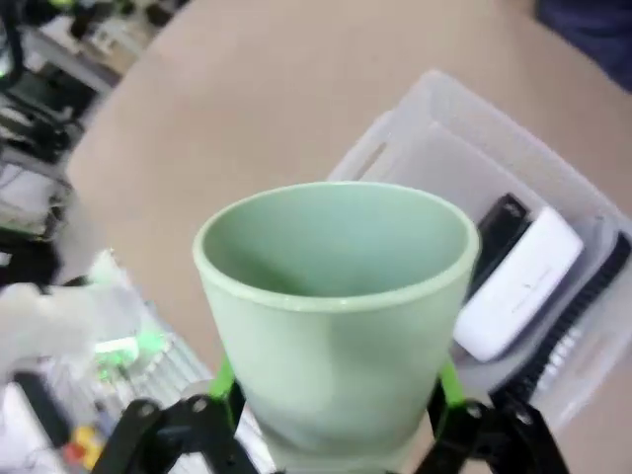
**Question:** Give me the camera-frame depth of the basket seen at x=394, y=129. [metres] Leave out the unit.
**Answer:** 0.313

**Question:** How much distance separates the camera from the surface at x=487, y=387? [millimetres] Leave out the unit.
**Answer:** 226

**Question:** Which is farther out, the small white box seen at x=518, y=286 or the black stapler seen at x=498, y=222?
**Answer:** black stapler

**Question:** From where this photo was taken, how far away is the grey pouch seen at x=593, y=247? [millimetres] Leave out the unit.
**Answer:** 222

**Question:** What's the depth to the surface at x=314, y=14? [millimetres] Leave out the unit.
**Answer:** 422

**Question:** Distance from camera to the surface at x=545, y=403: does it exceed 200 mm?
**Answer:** yes

